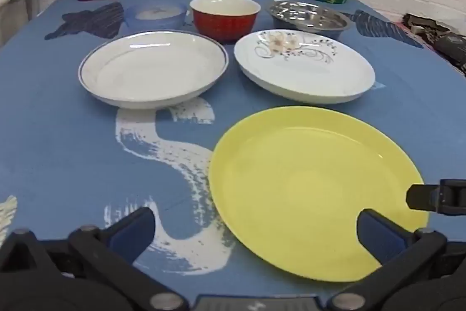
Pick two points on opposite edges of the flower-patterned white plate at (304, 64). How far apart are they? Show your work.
Actual span ≈ 17.6 cm
Edge pixels: (233, 52), (374, 82)
Span in the image = √((374 − 233)² + (82 − 52)²) = 144 px
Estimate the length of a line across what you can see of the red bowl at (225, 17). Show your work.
Actual span ≈ 9.2 cm
Edge pixels: (192, 16), (255, 21)
Span in the image = √((255 − 192)² + (21 − 16)²) = 63 px
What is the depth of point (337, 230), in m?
0.22
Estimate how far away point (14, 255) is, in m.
0.07
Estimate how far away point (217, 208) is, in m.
0.21
